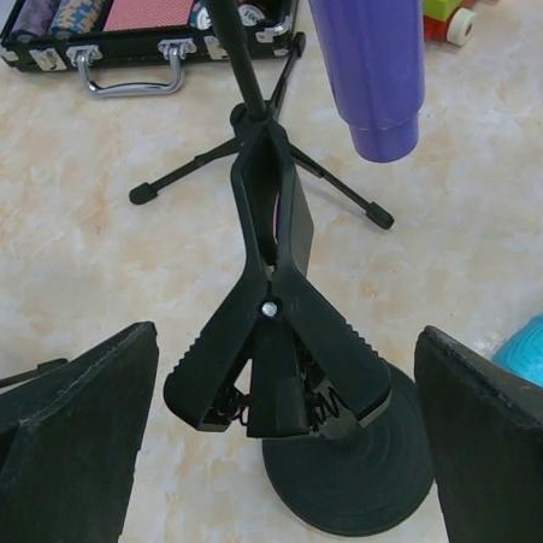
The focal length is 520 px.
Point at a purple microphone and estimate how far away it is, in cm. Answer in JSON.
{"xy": [369, 22], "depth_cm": 14.2}
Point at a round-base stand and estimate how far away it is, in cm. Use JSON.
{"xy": [352, 485], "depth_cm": 31.6}
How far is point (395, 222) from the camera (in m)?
0.387
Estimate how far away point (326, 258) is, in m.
0.387
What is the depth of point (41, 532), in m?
0.081
